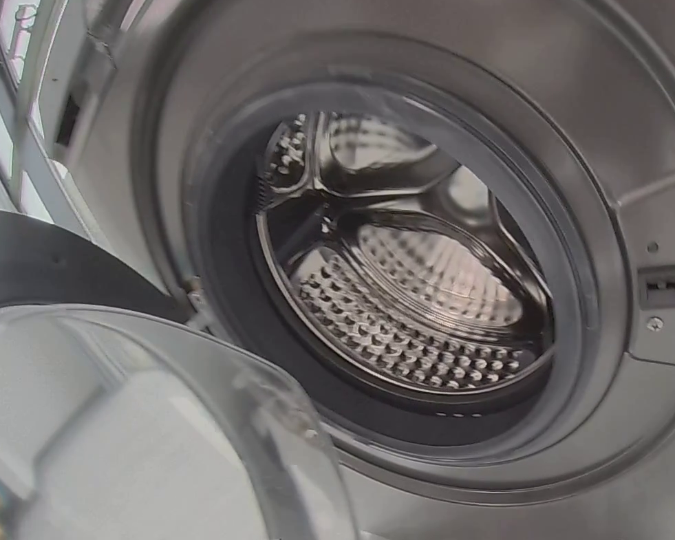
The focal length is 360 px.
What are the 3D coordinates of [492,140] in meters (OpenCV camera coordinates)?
(0.063, -0.059, 0.146)

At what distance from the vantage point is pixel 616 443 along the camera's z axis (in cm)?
16.8

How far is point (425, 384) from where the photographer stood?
1.235 feet

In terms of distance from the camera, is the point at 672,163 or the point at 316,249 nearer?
the point at 672,163

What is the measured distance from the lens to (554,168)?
13.5cm

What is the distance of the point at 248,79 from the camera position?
198 mm

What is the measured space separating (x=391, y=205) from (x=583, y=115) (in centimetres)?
43.2

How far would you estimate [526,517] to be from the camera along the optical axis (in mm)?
258

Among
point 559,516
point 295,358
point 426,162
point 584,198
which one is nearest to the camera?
point 584,198

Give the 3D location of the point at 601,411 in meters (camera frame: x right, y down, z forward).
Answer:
(0.160, 0.081, 0.166)

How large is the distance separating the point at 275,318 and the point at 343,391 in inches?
4.16

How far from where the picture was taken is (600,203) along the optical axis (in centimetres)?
12.8

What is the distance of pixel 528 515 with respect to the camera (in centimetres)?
25.5

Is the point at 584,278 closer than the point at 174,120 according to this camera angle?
Yes

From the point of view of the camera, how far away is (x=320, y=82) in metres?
0.177

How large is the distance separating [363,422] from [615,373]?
0.823ft

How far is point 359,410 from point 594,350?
0.253 m

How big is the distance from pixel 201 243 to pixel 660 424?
0.358 metres

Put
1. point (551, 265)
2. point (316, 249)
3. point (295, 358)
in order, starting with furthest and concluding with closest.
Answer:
point (316, 249), point (295, 358), point (551, 265)

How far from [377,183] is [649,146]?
1.497 feet

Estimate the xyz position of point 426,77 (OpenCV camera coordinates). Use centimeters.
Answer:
(3.4, -8.5, 14.9)

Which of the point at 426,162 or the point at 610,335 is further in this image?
the point at 426,162

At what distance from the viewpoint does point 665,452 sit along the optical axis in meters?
0.143
